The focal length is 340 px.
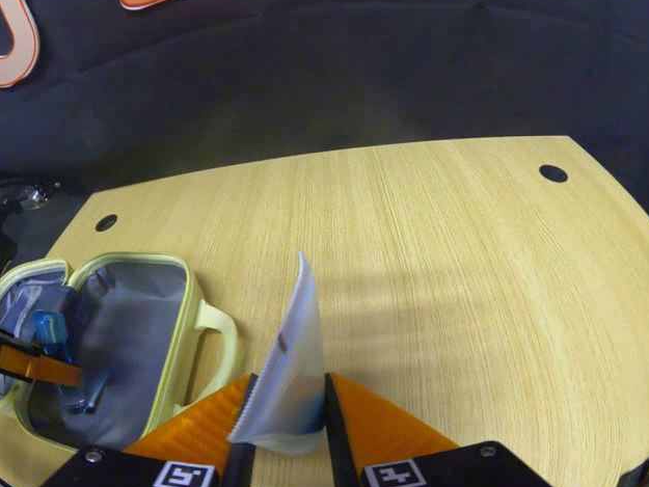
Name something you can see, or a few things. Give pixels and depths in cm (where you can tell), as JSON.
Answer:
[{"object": "suitcase", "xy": [184, 320], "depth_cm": 31.7}, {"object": "thin pale sachet", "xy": [292, 361]}]

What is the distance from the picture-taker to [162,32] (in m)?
0.357

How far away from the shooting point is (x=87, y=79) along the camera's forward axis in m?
0.393

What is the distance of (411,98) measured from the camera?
0.511 meters

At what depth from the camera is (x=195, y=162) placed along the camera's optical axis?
1.982ft

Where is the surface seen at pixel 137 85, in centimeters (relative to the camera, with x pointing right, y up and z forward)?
(-30.2, 30.0, 43.1)

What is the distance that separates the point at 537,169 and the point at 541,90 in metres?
0.180

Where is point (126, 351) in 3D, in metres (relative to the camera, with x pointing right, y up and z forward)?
(-0.254, -0.164, 0.358)

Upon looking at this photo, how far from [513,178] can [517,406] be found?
1.381ft

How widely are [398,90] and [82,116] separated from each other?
0.576 metres

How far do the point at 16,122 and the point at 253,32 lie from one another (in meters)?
0.533

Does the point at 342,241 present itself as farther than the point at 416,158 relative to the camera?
No

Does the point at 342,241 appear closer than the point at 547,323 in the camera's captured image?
No

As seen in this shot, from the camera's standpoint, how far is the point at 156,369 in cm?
33.5

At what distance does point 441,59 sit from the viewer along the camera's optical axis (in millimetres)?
440

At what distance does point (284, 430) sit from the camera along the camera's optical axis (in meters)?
0.094

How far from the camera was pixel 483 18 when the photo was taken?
362 mm

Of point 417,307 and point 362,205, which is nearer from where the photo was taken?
point 417,307
